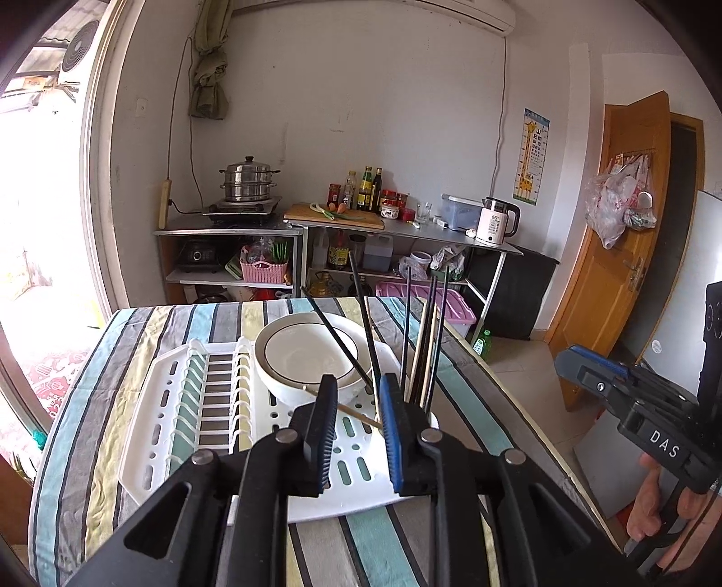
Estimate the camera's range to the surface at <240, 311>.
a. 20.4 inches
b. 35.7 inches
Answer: a
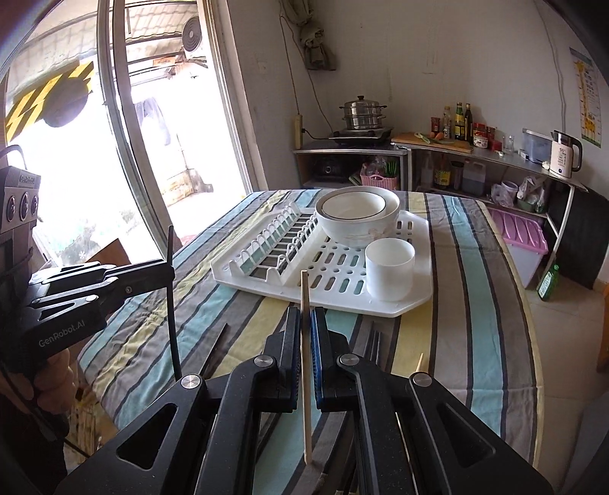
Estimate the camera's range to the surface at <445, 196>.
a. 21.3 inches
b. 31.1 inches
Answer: a
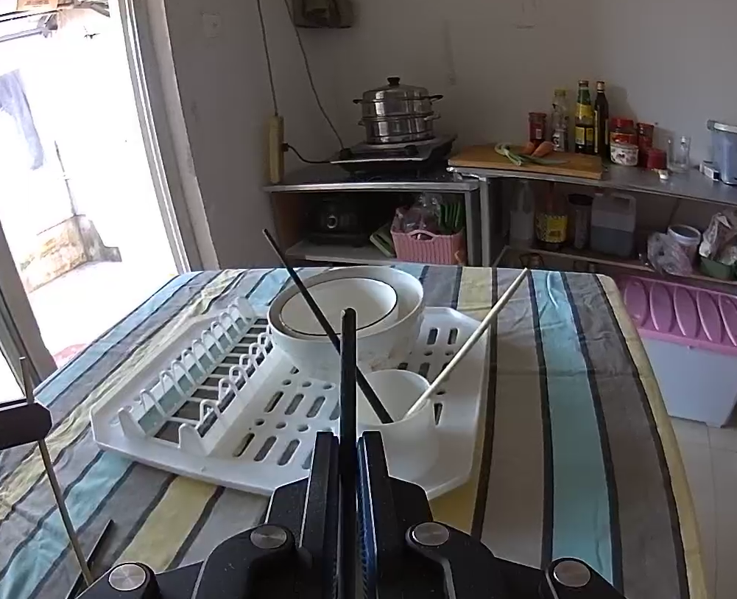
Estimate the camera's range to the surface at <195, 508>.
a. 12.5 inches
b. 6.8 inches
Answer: a
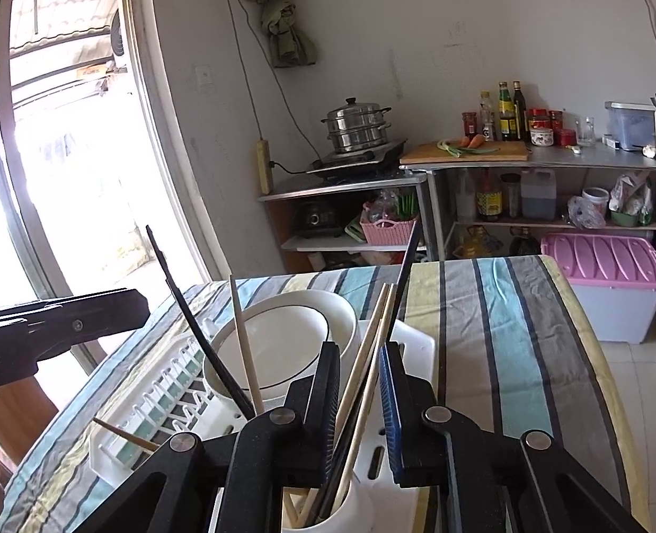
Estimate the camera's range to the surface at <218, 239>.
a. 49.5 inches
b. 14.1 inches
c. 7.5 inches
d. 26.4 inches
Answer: a
